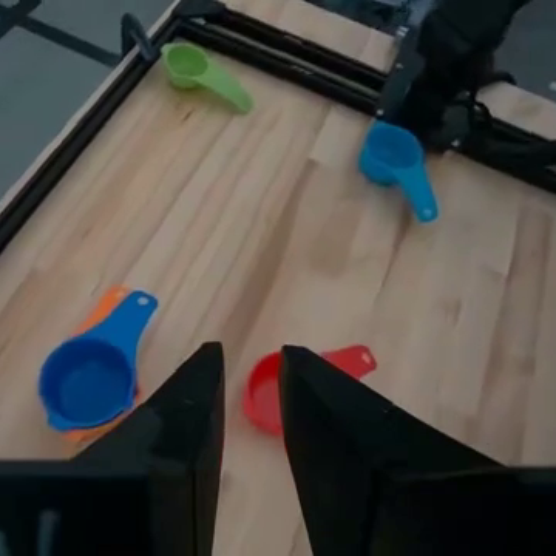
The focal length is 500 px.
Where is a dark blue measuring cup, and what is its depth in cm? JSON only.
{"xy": [389, 161], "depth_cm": 61.9}
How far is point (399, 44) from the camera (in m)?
0.753
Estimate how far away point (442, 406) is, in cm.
51.3
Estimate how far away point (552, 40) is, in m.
2.259
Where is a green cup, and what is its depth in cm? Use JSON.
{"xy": [195, 70], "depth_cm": 66.5}
